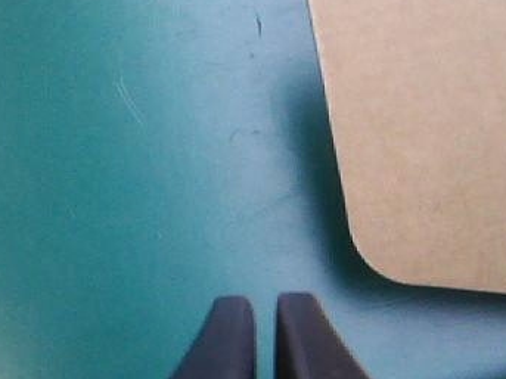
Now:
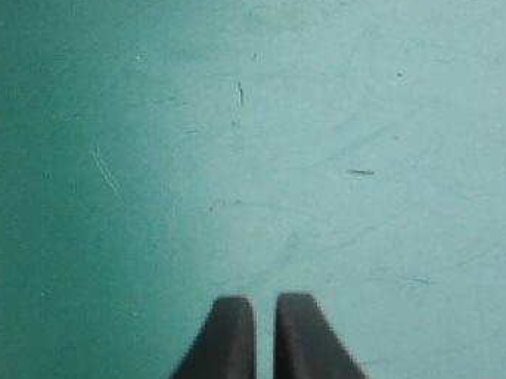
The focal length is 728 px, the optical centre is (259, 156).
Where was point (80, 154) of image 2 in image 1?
[103, 84]
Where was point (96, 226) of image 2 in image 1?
[121, 154]
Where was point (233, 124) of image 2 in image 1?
[251, 56]
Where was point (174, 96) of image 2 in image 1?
[194, 28]
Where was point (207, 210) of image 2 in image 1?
[226, 139]
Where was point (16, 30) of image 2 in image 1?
out of view
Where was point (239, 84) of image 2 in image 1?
[257, 17]
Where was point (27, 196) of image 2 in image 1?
[54, 125]
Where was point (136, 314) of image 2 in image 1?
[160, 237]
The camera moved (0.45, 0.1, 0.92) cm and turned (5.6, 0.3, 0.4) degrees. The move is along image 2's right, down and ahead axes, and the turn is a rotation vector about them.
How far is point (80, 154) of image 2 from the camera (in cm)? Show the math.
Match in image 1: (103, 84)
Lens distortion: small
Without the rotation = (103, 84) rotated by (-5.6, -0.3, -0.4) degrees = (100, 156)
Disparity in x = 100 - 80 = 20 px
Pixels from centre = 100 - 259 = -159 px
Depth = (focal length × move right - pixels from centre × move ahead) / disparity = (728 × 0.45 - (-159) × 0.92) / 20 = (327.6 - (-146.28)) / 20 = 473.88 / 20 = 23.7 cm
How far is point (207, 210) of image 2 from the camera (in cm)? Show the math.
Match in image 1: (226, 139)
Lens distortion: small
Without the rotation = (226, 139) rotated by (-5.6, -0.3, -0.4) degrees = (222, 211)
Disparity in x = 222 - 207 = 15 px
Pixels from centre = 222 - 259 = -37 px
Depth = (focal length × move right - pixels from centre × move ahead) / disparity = (728 × 0.45 - (-37) × 0.92) / 15 = (327.6 - (-34.04)) / 15 = 361.64 / 15 = 24.1 cm
